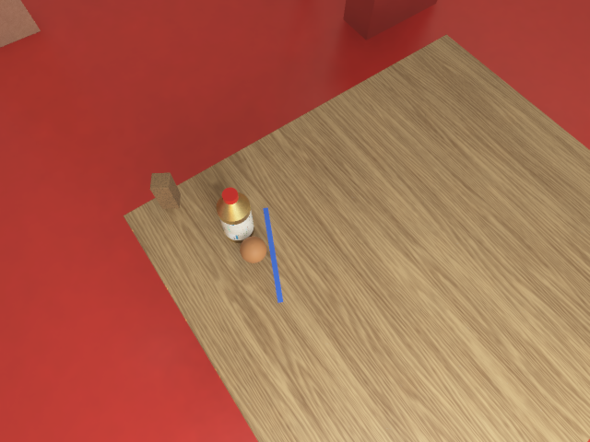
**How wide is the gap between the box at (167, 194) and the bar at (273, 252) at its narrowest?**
191 mm

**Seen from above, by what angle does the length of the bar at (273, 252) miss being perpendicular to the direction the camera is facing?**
80 deg

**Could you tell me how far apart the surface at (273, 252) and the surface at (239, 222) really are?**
120 mm

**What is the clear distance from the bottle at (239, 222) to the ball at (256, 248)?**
8 mm

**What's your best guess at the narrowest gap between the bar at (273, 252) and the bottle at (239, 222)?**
26 mm

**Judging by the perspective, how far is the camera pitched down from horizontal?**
65 deg

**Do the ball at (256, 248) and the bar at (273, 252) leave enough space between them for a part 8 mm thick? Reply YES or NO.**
YES

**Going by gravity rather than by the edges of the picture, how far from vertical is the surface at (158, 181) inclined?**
90 deg

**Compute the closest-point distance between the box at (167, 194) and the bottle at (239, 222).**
115 mm

